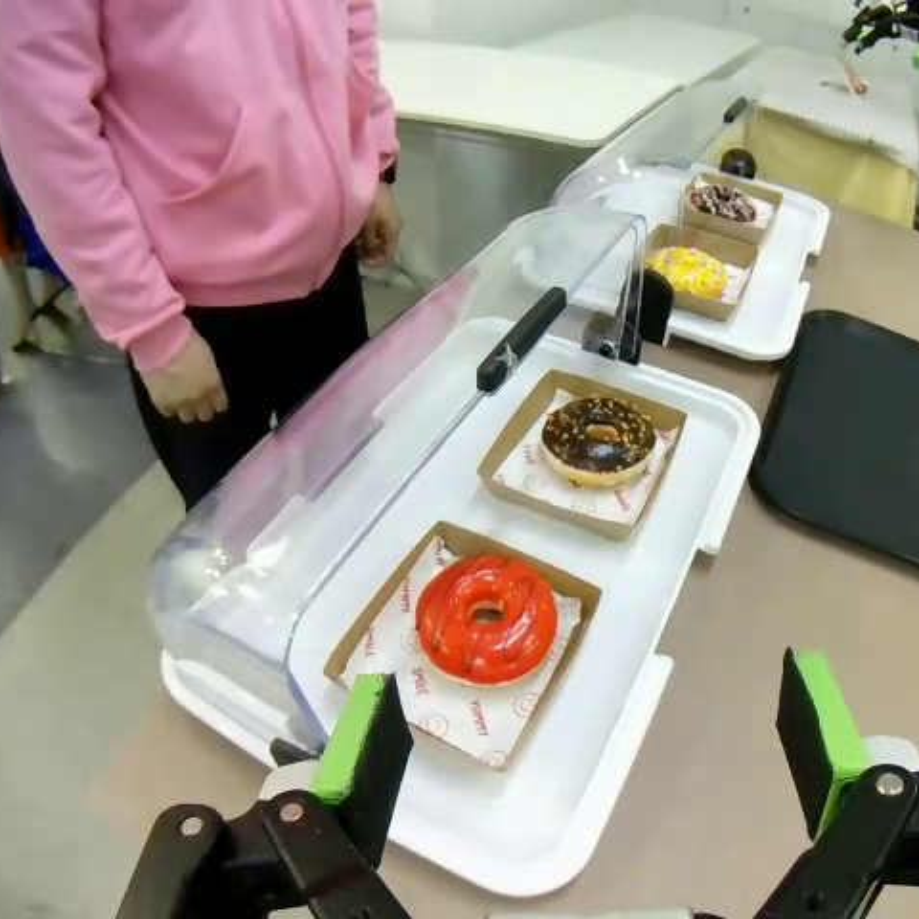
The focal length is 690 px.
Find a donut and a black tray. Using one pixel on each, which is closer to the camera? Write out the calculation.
Donut: pixel (485, 613), depth ~ 46.2 cm
Black tray: pixel (885, 448), depth ~ 61.7 cm
Compare the depths: 46.2 < 61.7
Closer: donut
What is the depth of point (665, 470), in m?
0.565
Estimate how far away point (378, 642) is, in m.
0.450
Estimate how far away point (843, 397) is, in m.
0.667
